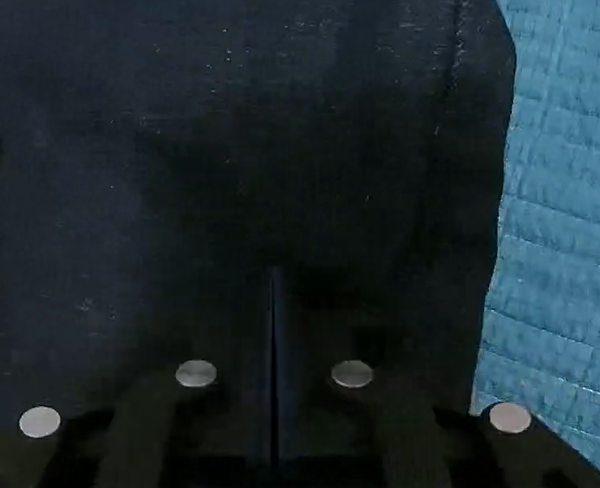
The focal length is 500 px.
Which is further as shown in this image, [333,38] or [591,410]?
[591,410]

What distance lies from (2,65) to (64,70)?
0.04m

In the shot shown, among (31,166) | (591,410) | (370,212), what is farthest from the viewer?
(591,410)

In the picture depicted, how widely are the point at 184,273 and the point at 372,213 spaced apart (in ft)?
0.17

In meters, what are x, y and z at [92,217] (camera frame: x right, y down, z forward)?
(-0.061, -0.006, 0.137)

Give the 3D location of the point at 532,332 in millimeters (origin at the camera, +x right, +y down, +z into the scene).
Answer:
(116, 48, 230)

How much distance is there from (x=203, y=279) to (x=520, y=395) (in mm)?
179

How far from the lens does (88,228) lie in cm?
13.7

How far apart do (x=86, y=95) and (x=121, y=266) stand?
59mm

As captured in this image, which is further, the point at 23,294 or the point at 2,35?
the point at 2,35

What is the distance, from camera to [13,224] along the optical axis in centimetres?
14.2

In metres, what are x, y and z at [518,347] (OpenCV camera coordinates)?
(0.109, 0.056, 0.231)

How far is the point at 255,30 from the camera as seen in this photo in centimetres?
13.7

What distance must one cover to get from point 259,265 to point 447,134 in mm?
59

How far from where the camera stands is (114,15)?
5.91 inches

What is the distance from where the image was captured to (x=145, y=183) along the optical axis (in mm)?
135

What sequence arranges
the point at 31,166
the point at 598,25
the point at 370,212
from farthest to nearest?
the point at 598,25, the point at 31,166, the point at 370,212

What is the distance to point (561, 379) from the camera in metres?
0.22

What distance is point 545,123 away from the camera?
0.826 ft

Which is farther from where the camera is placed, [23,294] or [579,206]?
[579,206]

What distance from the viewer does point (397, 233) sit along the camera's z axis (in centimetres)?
12.2

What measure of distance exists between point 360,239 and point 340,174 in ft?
0.06

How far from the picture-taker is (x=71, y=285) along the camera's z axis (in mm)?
134
